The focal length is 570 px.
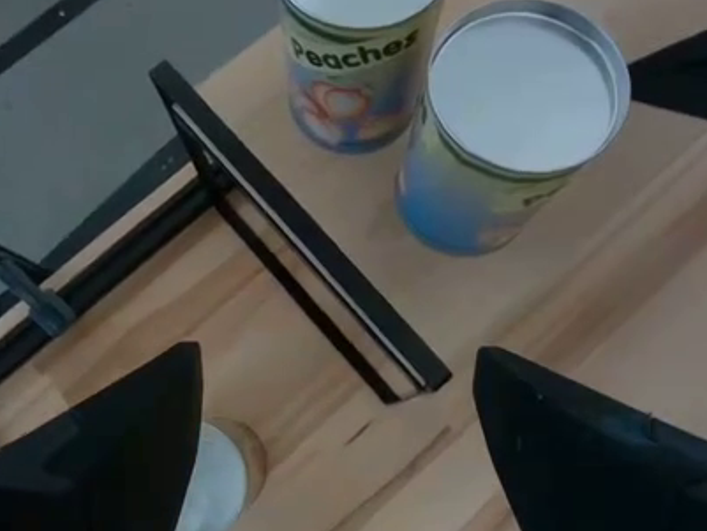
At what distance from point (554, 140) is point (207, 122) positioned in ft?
0.507

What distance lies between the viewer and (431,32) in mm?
230

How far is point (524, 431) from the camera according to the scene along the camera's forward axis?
91 millimetres

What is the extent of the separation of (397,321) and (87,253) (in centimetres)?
28.3

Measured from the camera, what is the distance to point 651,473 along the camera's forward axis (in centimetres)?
6.6

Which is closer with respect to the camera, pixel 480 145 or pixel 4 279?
pixel 480 145

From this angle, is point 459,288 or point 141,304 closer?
point 459,288

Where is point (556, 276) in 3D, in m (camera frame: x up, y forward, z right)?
(-0.008, 0.440, 0.149)

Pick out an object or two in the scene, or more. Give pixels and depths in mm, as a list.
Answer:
- black frame rail [295,237]: 254 mm

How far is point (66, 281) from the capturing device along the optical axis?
40.5 cm

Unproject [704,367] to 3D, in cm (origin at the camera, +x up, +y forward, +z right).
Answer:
(-7.3, 42.8, 24.8)

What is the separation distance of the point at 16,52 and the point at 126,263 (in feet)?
4.336

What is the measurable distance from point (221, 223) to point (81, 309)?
0.124m

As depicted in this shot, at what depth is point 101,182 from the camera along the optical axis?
1.314m

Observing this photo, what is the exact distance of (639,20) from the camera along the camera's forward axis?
12.76 inches

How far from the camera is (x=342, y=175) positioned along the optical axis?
29.4 centimetres

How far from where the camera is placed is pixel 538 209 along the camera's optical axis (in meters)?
0.235
